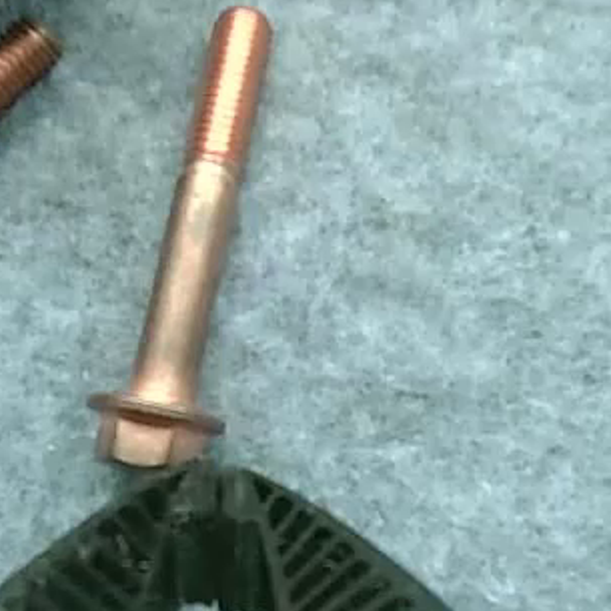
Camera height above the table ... 5.5 inches
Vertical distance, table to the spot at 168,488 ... 0.9 inches
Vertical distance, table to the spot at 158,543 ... 1.1 inches
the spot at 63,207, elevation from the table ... 0.0 inches
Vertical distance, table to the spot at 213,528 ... 0.9 inches
